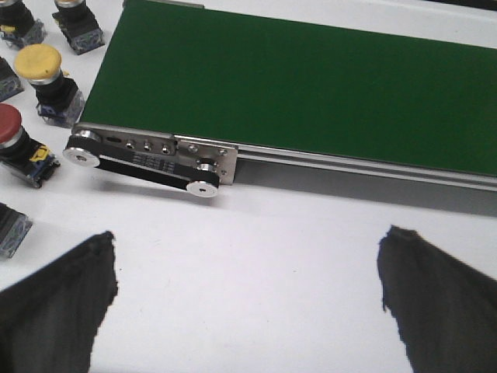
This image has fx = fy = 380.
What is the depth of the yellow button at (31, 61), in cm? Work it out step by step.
True size ≈ 3.7 cm
Edges: (14, 61), (60, 61)
Apparent size = 60 - 14 = 46 px
Distance = focal length × true size / apparent size = 380 × 3.7 / 46 = 30.6 cm
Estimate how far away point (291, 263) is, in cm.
33.2
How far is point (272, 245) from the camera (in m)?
0.339
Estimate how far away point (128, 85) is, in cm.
32.3
